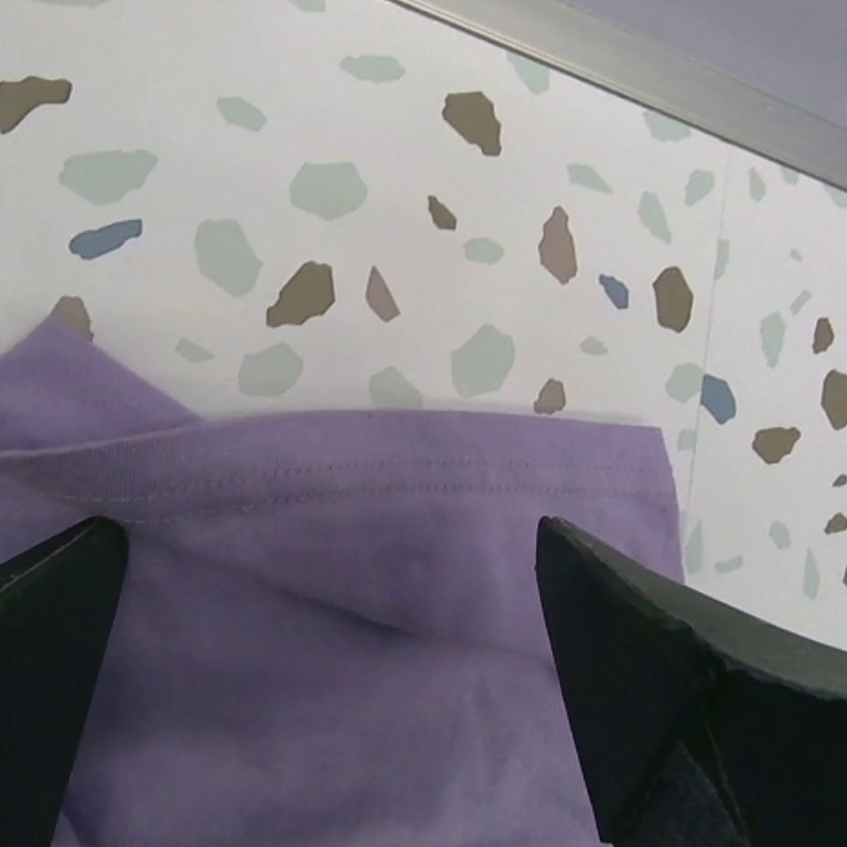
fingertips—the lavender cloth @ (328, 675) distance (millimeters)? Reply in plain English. Roughly 40 millimetres.
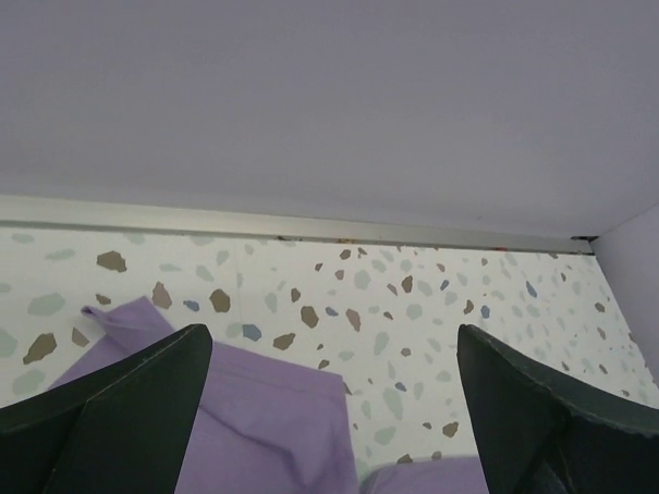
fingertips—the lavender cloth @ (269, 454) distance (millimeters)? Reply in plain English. Roughly 176 millimetres.
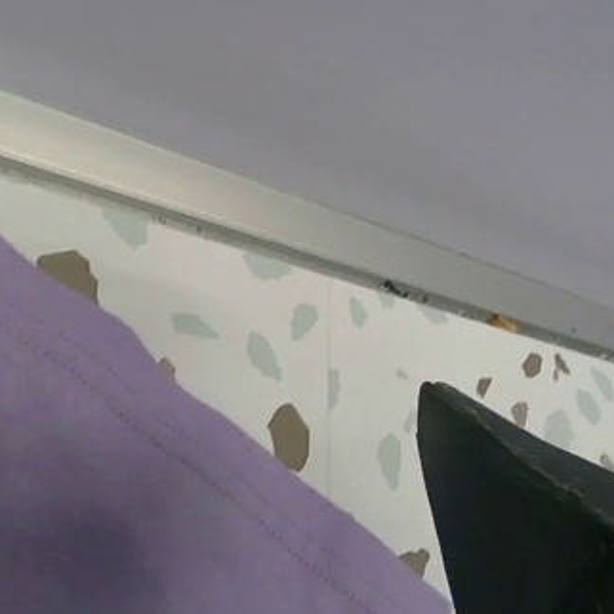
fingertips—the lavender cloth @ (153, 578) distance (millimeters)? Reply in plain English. Roughly 60 millimetres.
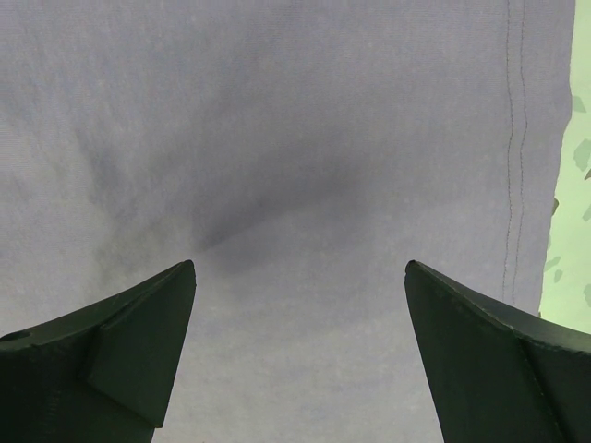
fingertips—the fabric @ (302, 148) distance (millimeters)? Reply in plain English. Roughly 53 millimetres.
